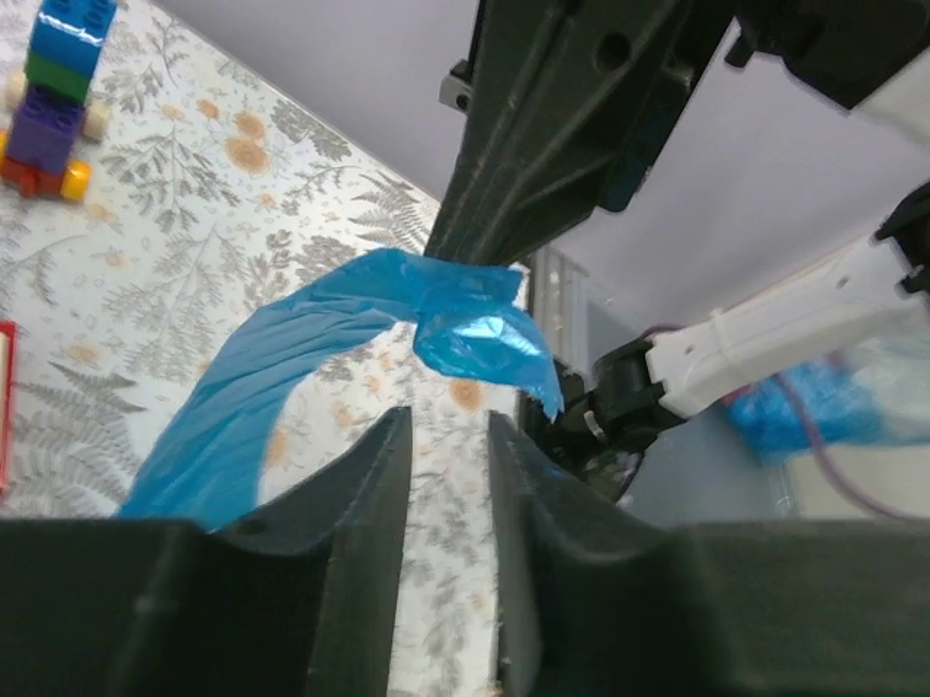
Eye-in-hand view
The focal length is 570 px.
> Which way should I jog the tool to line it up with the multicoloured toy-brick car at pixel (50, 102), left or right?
To reach the multicoloured toy-brick car at pixel (50, 102), the hand has to go left.
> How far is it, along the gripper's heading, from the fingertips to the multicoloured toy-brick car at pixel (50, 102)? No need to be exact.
The forward distance from the fingertips along the gripper's axis to the multicoloured toy-brick car at pixel (50, 102) is 26 centimetres.
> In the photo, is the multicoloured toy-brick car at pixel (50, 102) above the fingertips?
Yes.
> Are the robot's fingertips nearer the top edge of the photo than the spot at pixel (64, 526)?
Yes.
